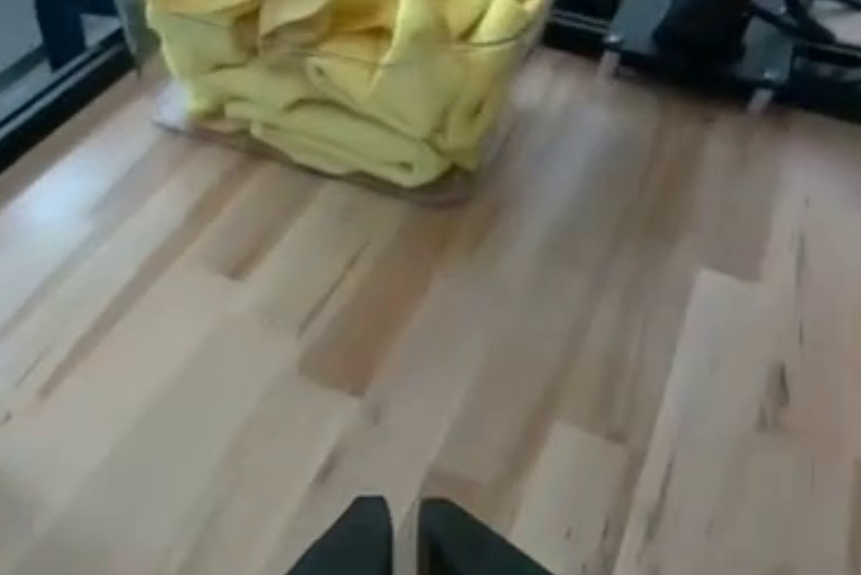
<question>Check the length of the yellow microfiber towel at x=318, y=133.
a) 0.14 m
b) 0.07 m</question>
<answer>a</answer>
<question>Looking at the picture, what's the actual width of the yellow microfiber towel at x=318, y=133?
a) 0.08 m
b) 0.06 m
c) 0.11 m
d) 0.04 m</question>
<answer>d</answer>
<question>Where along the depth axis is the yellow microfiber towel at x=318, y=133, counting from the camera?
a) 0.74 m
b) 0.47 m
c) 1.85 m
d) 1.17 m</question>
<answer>b</answer>
